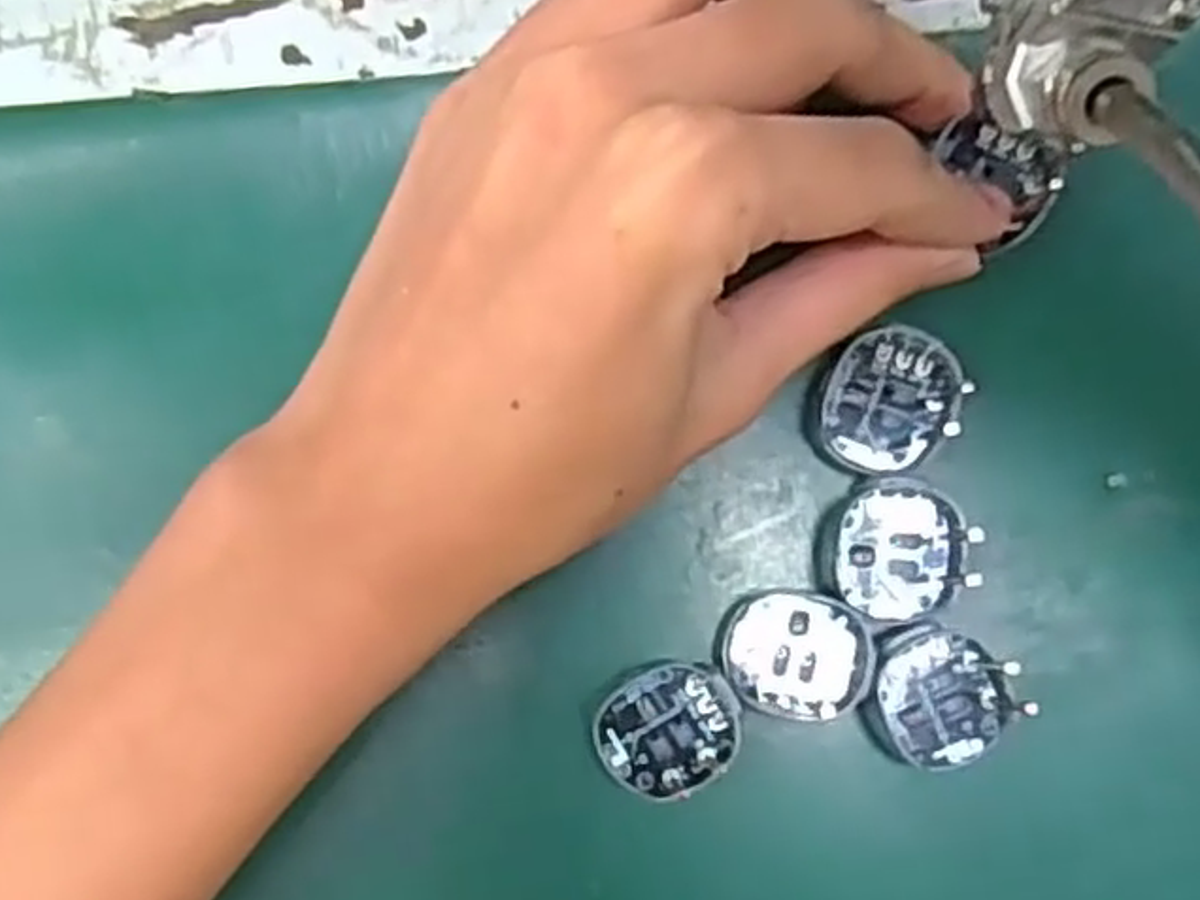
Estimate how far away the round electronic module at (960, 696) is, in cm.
24.9
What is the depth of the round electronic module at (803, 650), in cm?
24.7
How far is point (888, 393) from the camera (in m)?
0.243
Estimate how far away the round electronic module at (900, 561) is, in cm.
24.7
